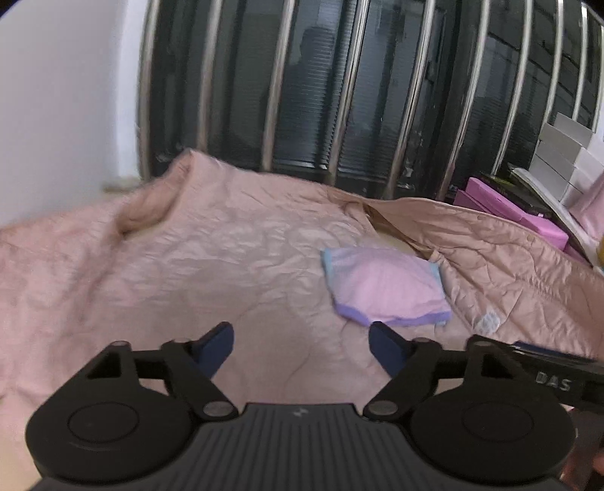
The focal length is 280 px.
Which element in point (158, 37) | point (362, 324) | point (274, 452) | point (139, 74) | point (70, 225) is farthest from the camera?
point (139, 74)

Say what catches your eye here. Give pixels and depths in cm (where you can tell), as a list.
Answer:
- white wall (64,98)
- wrinkled pink quilt (233,241): 40.9 cm

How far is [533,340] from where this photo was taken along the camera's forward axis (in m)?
0.297

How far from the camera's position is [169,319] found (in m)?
0.270

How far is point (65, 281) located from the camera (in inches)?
9.39

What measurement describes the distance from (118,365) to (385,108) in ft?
2.238

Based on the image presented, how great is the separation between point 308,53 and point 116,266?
22.22 inches

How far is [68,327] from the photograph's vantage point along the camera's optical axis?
0.697 feet

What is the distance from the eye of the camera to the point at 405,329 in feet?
1.027

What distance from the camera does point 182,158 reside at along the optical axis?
1.524ft

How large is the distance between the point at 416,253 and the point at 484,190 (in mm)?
227

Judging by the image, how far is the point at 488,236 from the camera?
15.29 inches

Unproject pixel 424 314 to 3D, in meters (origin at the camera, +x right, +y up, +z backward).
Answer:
(0.148, -0.068, -0.319)

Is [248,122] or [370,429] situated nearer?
[370,429]

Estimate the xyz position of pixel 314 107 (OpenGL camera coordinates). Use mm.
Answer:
(27, 343, -581)

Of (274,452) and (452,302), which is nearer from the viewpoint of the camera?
(274,452)

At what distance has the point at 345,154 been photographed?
0.634 m

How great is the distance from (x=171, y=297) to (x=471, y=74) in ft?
2.223
